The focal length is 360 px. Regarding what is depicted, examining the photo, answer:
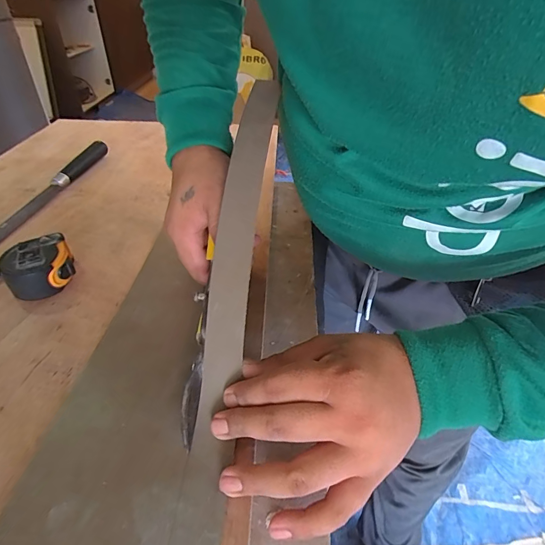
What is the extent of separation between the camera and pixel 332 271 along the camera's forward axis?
0.526 m

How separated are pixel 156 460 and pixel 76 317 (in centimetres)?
16.3

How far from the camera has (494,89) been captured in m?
0.153

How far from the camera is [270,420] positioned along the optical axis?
21.6 cm

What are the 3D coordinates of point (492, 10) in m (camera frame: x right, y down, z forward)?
(0.083, -0.099, 0.134)

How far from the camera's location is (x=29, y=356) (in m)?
0.298

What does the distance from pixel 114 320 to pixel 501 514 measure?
107.3 cm

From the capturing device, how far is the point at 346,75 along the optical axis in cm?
20.9

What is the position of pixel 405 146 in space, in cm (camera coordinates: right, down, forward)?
(7.7, -7.3, 21.0)

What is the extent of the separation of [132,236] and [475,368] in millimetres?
369

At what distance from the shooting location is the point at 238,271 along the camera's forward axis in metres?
0.259

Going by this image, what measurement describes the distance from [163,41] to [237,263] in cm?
23.4

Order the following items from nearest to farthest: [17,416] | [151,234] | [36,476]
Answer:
[36,476]
[17,416]
[151,234]

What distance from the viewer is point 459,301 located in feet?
1.325

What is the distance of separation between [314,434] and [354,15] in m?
0.224

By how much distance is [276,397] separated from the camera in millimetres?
220

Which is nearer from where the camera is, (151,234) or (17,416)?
(17,416)

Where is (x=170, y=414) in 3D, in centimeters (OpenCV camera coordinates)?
(-7.2, 9.9, 25.9)

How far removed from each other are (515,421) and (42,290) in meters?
0.390

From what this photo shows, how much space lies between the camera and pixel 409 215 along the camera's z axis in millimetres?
263

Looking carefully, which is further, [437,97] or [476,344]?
[476,344]

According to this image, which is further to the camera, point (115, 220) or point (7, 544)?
point (115, 220)

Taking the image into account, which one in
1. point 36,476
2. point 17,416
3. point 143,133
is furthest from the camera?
point 143,133
